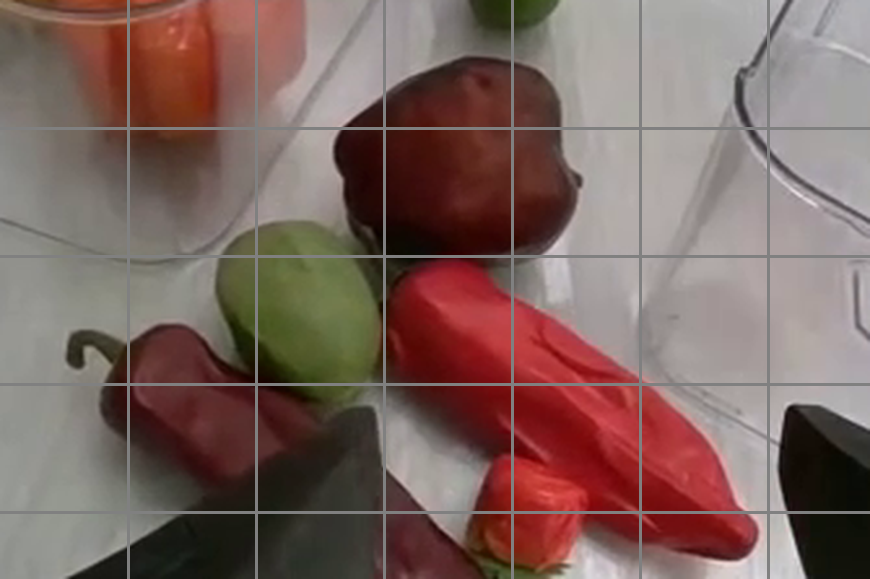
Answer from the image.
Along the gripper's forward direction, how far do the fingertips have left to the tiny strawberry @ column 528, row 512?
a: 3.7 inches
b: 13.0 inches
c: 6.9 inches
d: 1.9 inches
a
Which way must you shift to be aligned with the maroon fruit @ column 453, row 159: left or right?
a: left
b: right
a
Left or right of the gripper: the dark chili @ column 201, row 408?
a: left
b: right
a
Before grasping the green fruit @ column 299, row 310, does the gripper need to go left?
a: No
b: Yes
b
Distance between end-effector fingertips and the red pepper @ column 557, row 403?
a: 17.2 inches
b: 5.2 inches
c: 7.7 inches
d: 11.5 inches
b
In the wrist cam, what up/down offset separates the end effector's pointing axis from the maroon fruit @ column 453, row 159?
up: 0.3 inches
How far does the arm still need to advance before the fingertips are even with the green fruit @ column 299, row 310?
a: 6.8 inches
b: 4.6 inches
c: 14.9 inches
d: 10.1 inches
b
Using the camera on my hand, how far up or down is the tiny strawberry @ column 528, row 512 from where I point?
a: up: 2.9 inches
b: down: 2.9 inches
b
